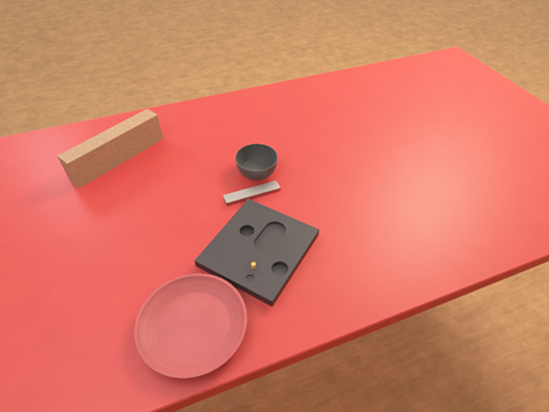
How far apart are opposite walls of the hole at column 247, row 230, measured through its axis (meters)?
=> 0.026 m.
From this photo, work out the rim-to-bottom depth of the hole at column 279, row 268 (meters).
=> 0.009 m.
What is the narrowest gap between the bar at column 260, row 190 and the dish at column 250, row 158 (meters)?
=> 0.014 m.
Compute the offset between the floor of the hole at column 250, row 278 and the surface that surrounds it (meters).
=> 0.003 m.
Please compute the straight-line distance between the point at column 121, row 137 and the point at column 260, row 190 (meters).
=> 0.305 m.
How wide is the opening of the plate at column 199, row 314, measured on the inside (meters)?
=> 0.153 m.
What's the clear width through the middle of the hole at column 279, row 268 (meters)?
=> 0.028 m.
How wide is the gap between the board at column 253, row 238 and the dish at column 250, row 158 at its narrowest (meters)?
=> 0.057 m.
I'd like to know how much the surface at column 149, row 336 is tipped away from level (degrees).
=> 27°.
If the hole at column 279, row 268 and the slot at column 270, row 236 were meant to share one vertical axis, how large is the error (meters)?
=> 0.068 m.
